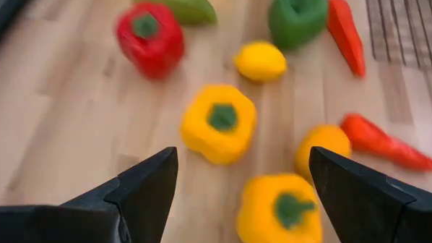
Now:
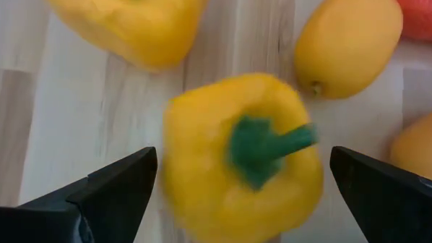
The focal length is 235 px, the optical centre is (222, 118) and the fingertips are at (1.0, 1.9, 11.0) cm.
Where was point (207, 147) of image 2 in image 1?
[268, 206]
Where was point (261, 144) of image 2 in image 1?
[290, 206]
